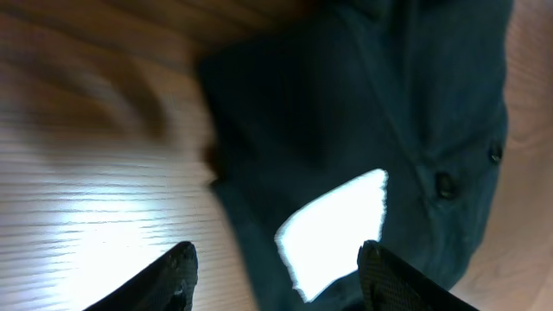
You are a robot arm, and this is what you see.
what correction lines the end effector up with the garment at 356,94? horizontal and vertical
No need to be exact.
right: 4 cm, then up: 4 cm

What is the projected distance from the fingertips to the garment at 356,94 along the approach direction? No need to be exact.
approximately 7 cm

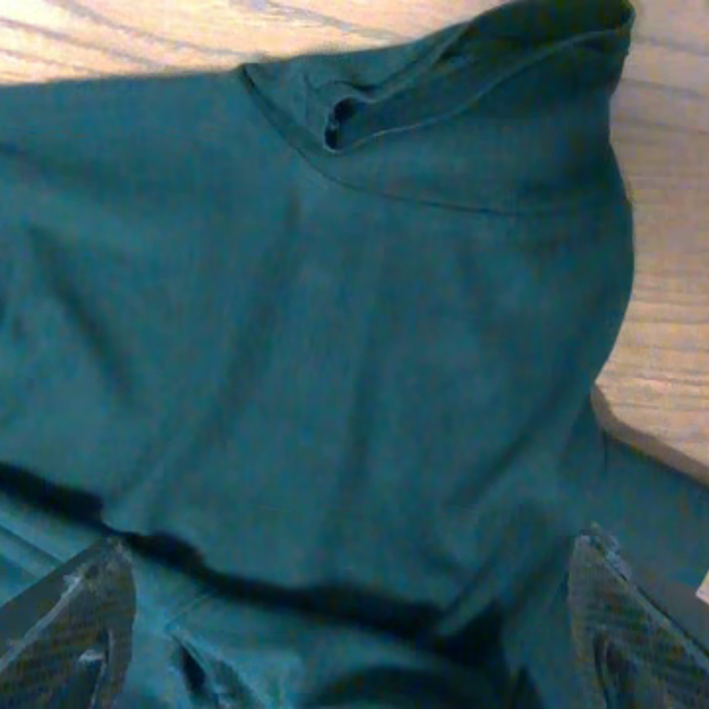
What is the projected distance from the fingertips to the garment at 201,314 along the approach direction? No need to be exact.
approximately 21 cm

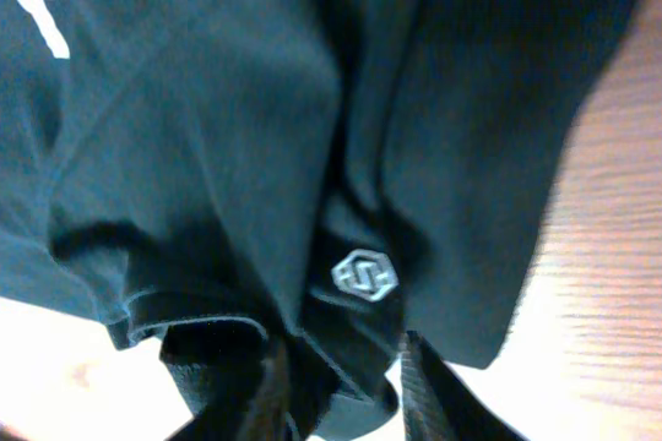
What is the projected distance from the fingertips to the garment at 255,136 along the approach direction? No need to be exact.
approximately 7 cm

